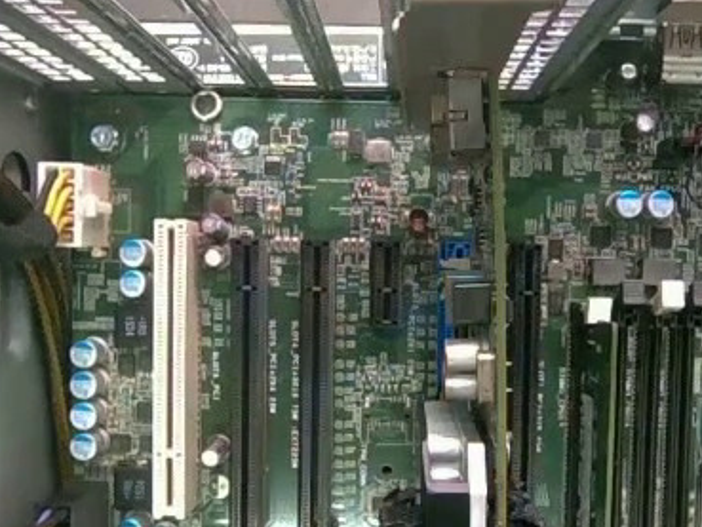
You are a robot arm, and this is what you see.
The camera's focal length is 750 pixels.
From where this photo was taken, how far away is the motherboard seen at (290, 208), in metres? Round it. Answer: 0.23 metres
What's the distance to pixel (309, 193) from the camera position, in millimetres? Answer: 228 millimetres
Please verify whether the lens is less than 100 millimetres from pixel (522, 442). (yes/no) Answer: no
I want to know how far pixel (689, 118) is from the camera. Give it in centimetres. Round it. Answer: 22 centimetres
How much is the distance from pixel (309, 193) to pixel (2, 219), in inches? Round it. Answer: 3 inches
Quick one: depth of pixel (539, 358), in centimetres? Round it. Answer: 22 centimetres
